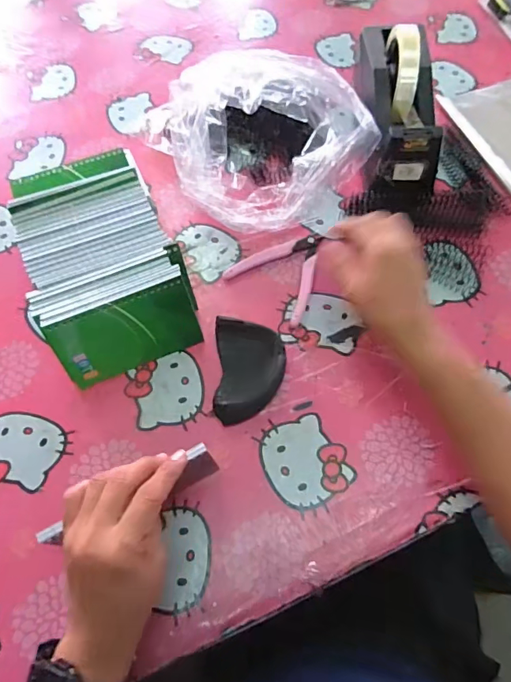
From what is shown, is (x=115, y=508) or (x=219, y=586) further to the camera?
(x=219, y=586)

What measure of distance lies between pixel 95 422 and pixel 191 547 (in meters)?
0.147

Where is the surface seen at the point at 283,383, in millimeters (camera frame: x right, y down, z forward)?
(27, 42, 452)

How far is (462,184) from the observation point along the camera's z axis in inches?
21.97

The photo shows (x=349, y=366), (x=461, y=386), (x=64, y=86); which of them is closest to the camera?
(x=461, y=386)

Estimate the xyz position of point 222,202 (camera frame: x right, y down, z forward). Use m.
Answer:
(-0.037, -0.157, 0.523)

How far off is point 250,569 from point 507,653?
429 mm

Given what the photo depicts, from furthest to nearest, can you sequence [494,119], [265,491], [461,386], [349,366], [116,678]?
[494,119], [349,366], [265,491], [461,386], [116,678]

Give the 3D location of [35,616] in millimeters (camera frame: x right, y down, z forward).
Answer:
(-177, 222, 371)

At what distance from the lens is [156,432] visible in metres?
0.437

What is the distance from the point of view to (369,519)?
1.309ft

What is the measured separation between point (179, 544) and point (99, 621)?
0.114 metres

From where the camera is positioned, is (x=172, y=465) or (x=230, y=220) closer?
(x=172, y=465)

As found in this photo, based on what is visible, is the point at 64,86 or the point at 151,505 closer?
the point at 151,505

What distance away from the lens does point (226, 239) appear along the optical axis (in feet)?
1.745

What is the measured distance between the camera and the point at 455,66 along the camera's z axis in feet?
2.165

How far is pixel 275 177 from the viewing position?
0.563 metres

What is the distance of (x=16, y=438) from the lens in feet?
1.429

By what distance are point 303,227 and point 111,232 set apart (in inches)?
8.53

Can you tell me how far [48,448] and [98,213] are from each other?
23.4cm

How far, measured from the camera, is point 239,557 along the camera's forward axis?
39.0 centimetres

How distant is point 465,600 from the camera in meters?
0.465

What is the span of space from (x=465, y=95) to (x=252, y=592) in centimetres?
66.1
